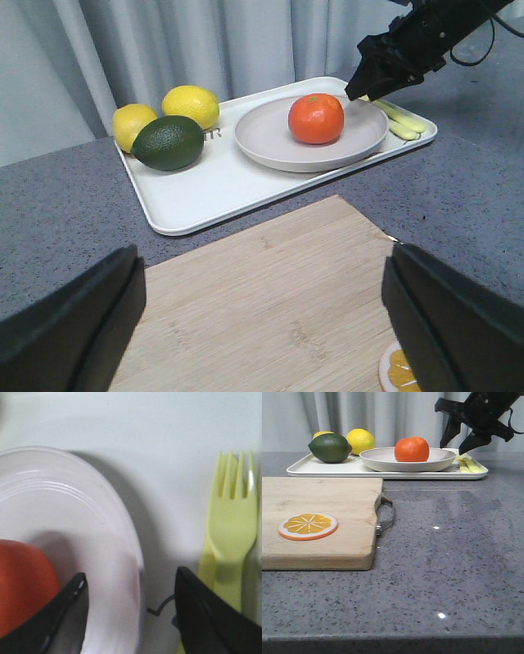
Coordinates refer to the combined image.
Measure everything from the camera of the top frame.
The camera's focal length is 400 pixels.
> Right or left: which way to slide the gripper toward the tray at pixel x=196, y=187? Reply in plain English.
Left, that's it.
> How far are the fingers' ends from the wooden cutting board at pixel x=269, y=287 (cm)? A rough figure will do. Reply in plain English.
I estimate 22 cm.
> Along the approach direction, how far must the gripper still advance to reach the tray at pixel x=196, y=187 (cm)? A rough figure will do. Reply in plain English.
34 cm or so.
